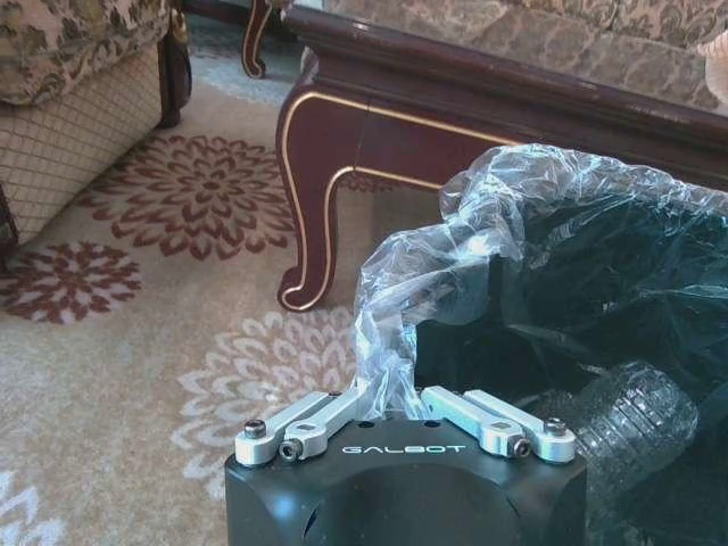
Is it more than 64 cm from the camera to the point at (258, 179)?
yep

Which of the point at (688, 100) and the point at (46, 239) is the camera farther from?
The point at (46, 239) is more distant.

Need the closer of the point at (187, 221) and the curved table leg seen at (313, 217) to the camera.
The curved table leg seen at (313, 217) is nearer.

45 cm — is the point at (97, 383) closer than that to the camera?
nope

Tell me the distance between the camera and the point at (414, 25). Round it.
Roughly 56 cm from the viewpoint.

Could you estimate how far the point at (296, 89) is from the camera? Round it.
I'd say 60 cm.

